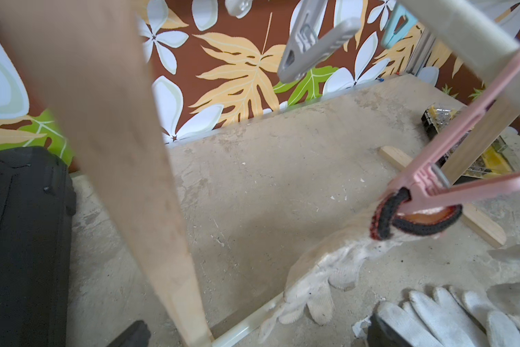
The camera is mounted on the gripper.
<question>If the pink clip at <429, 193> were pushed sideways until it fit snugly against the white clip at <308, 50>, which way would it travel in the photo, left or right?</question>
<answer>left</answer>
<question>From the camera's view, which side of the pink clip at <429, 193> should I push, right or left, to slide it toward the white clip at <308, 50>?</question>
<answer>right</answer>
<question>Suppose the wrist-camera picture is spun 180 degrees. Of the white clip at <308, 50> or the pink clip at <429, 193>, which ends up closer to the image's bottom?</question>
<answer>the white clip</answer>
<question>Cropping in from just one edge, from which edge, top or bottom, would the white clip at <308, 50> survive longer than the pink clip at <429, 193>?</question>
<answer>bottom</answer>
